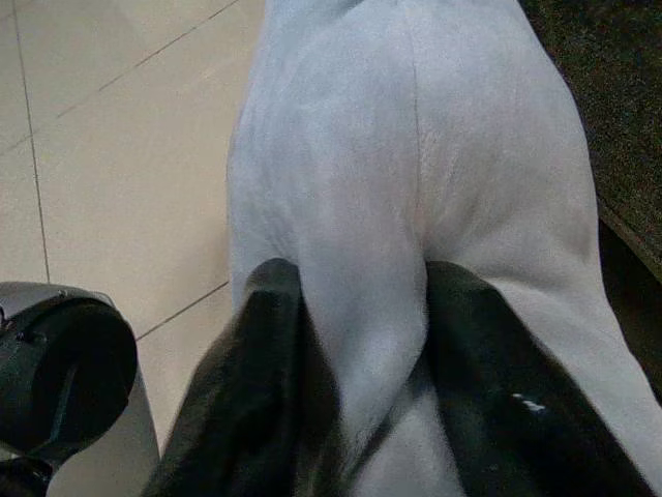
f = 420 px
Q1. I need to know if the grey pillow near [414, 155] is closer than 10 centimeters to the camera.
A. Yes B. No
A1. A

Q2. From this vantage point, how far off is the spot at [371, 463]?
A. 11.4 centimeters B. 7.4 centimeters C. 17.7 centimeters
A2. B

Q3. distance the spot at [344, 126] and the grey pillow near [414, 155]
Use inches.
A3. 0.6 inches

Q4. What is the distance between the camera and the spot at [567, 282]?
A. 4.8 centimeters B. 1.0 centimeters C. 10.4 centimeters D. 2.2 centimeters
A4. C

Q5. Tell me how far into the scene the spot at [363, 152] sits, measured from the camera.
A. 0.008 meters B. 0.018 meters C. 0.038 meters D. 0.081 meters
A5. D

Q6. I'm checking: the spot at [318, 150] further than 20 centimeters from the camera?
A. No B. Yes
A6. A

